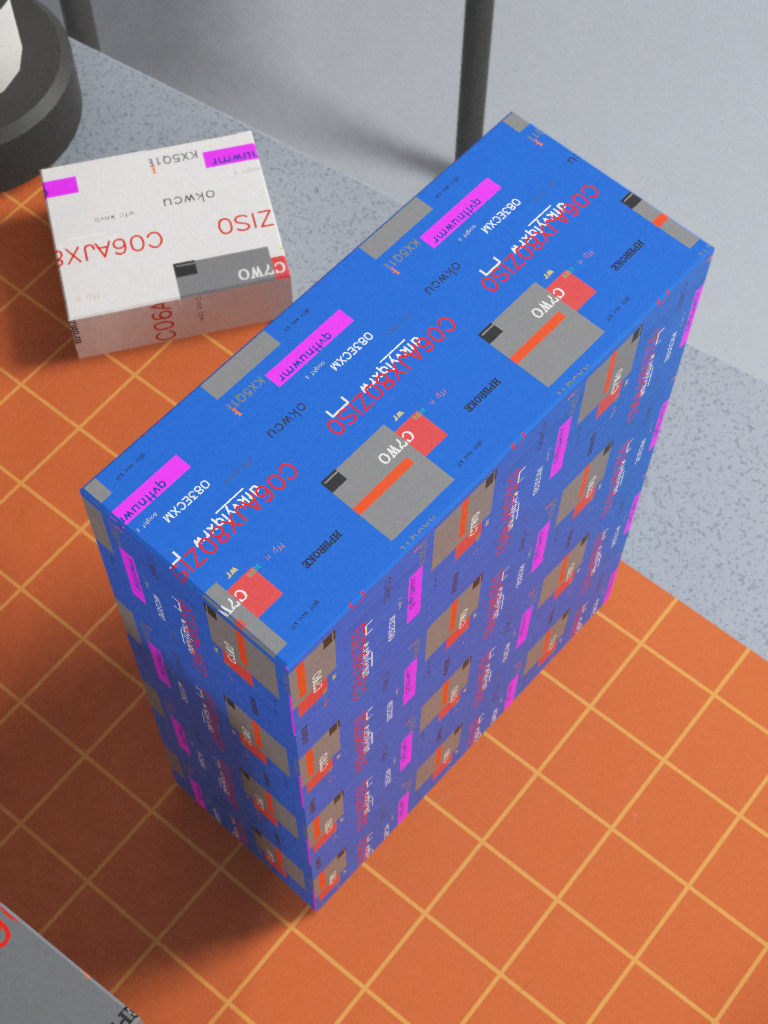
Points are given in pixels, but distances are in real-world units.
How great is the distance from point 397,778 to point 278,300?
0.218 meters

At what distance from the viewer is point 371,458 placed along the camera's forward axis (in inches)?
14.85

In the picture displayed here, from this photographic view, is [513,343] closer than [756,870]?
Yes

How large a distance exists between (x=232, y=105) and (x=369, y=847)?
55.91 inches

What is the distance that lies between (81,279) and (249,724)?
0.875ft

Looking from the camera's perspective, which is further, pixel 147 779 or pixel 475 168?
pixel 147 779

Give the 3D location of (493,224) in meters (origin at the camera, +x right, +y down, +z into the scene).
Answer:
(0.028, -0.073, 0.410)

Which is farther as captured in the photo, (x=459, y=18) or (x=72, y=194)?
(x=459, y=18)

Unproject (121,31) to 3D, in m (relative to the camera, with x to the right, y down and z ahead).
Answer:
(-0.305, -0.557, 1.879)

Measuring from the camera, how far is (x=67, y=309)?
618 mm

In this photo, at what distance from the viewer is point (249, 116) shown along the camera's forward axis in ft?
5.971

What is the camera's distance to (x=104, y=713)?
1.870 feet

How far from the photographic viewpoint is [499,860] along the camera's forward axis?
0.546 meters

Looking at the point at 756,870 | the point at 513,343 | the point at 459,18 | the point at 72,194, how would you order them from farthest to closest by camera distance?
1. the point at 459,18
2. the point at 72,194
3. the point at 756,870
4. the point at 513,343

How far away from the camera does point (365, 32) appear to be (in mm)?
1881

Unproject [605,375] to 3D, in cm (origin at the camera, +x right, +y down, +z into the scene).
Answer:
(5.5, -3.4, 40.3)

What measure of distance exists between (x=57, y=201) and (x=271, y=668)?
33.9 cm

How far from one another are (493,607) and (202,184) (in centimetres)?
26.4

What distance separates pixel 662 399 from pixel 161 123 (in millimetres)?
322

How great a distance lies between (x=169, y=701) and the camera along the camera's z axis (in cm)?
46.9

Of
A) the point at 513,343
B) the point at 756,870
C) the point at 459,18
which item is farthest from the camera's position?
the point at 459,18

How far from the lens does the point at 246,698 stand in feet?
1.307

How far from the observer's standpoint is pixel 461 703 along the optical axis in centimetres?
50.9
